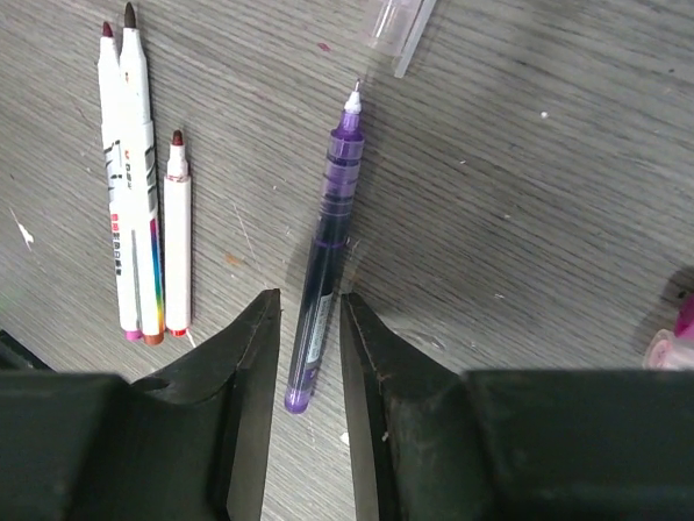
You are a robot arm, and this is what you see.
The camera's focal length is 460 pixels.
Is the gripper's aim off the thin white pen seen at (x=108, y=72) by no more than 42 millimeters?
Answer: No
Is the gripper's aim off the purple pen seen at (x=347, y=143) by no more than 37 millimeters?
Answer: No
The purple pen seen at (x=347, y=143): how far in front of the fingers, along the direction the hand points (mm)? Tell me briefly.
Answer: Around 17 millimeters forward.
